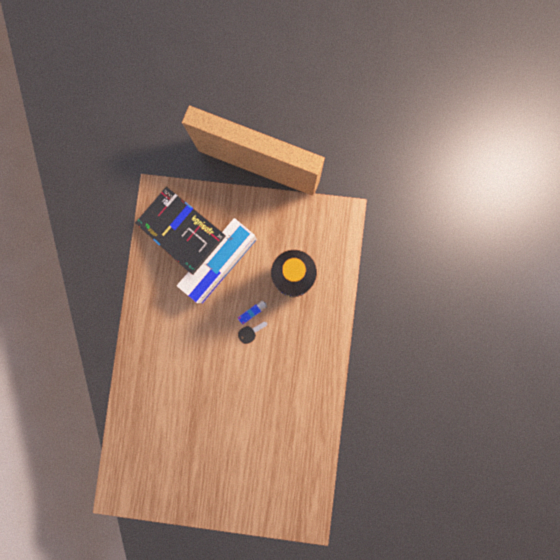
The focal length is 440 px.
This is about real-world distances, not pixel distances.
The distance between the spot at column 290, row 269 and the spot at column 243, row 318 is 16.8 cm.
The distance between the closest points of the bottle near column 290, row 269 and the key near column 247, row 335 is 5.3 cm.
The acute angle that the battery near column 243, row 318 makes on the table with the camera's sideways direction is 36 deg.
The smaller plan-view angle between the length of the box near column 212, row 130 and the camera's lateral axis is 22 deg.
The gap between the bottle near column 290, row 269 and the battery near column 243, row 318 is 2.9 cm.
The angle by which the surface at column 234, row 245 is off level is 0 deg.
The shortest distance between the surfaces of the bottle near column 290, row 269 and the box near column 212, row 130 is 10.7 cm.
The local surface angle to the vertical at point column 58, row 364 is 0 deg.
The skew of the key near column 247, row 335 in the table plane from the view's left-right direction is 31 deg.
